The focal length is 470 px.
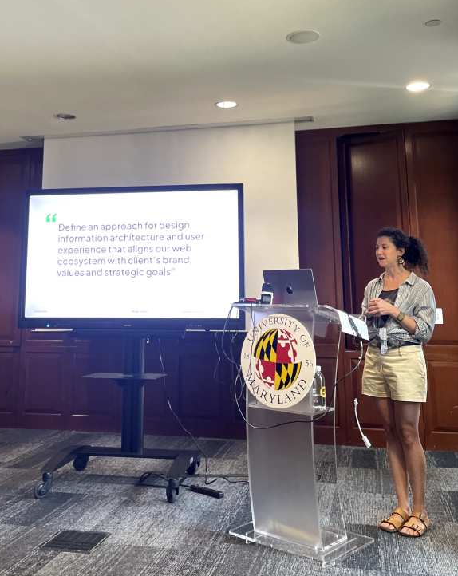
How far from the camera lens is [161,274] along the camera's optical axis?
10.5 feet

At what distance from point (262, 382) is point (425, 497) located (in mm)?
1426

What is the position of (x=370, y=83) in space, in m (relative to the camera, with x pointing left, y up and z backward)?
(-1.00, 1.44, -3.28)

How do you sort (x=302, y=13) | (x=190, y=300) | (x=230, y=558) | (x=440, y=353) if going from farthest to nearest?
(x=440, y=353) > (x=190, y=300) > (x=302, y=13) > (x=230, y=558)

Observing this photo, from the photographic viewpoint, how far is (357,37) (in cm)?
271

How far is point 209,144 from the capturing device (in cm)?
410

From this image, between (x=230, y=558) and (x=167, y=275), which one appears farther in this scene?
(x=167, y=275)

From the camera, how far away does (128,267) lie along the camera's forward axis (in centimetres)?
323

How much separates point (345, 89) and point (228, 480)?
9.27 feet

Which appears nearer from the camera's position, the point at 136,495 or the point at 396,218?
the point at 136,495

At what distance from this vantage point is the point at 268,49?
2826 mm

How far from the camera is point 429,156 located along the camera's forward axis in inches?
154

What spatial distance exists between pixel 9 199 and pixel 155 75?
2.30 m

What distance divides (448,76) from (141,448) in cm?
325

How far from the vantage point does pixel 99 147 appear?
4266 mm

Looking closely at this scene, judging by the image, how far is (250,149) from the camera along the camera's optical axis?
4.03 m

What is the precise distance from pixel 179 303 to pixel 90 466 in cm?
134

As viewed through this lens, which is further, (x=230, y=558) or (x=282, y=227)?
(x=282, y=227)

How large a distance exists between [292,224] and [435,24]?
1.74m

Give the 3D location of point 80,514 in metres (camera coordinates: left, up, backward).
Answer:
(0.78, -1.20, -2.48)

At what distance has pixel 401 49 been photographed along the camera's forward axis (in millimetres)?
2833

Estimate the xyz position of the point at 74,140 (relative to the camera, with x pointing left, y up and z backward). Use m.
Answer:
(1.42, 1.35, -4.32)

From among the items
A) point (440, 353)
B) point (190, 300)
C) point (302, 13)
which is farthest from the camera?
point (440, 353)
